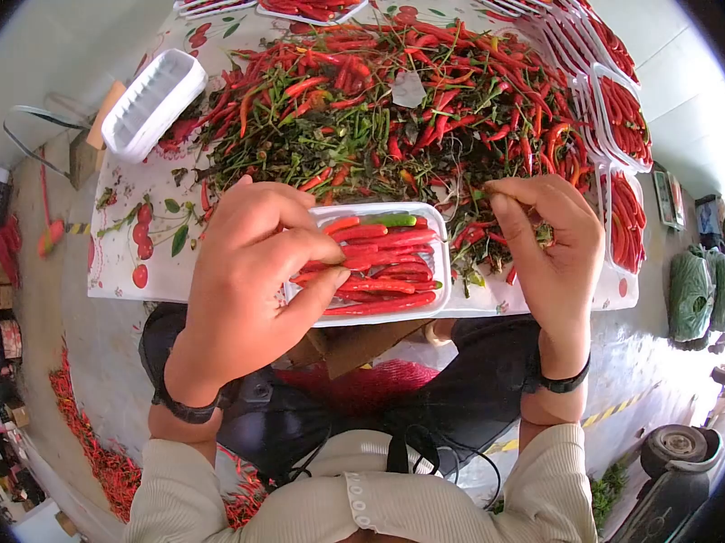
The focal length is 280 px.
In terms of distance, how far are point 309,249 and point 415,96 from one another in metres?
0.165

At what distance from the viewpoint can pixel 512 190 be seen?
15.4 cm

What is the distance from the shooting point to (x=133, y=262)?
8.76 inches

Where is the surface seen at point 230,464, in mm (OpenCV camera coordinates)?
(-431, 647, 680)

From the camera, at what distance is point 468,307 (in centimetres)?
24.3

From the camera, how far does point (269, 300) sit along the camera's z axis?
0.134 metres

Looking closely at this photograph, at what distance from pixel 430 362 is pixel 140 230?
73.0 centimetres

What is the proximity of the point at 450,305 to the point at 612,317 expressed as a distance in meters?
1.121

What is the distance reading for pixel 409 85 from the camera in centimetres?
20.2

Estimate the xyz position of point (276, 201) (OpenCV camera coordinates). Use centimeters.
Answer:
(-4.6, -3.8, 14.2)

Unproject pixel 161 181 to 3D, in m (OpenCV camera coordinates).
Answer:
(-0.213, -0.097, 0.227)

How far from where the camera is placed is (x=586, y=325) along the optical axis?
163 millimetres

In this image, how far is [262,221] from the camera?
13.5 centimetres

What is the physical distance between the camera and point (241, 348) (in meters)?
0.138

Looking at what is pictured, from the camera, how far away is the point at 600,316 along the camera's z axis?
77.2 centimetres
